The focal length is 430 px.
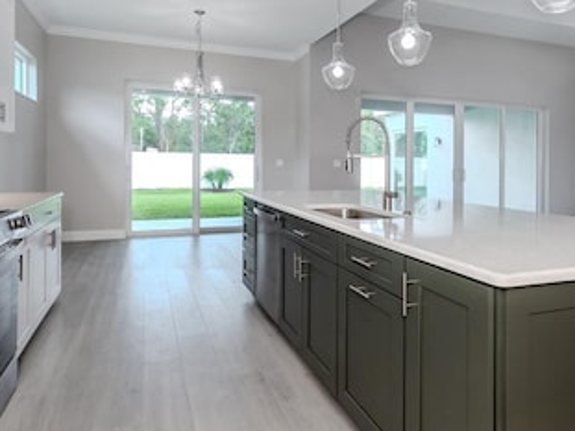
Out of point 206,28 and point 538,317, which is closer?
point 538,317

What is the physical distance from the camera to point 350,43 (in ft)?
20.6

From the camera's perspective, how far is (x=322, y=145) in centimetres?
646

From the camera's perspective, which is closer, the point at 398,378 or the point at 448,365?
the point at 448,365

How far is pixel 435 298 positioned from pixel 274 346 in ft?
5.40

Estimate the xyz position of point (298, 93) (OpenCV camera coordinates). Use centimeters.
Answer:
(12, -205, 695)

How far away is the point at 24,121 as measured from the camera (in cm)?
458

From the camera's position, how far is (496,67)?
7.48 meters

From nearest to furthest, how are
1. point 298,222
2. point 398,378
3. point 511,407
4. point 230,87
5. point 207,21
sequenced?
point 511,407 → point 398,378 → point 298,222 → point 207,21 → point 230,87

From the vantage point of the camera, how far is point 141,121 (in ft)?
20.5

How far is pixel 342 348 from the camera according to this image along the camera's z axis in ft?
6.50

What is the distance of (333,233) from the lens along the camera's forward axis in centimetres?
201

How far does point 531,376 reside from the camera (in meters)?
1.20

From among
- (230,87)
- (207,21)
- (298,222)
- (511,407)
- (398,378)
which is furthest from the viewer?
(230,87)

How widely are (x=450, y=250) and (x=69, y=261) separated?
15.0ft

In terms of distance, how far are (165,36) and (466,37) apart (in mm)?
4870

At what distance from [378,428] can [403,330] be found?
471mm

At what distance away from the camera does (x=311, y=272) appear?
7.52ft

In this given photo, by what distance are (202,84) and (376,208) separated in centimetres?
313

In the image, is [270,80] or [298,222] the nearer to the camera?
[298,222]

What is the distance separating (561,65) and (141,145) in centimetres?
749

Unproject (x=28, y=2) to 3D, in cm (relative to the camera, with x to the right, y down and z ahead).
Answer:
(-305, -251, 452)

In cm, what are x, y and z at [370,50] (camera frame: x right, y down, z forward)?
(119, -253, 646)
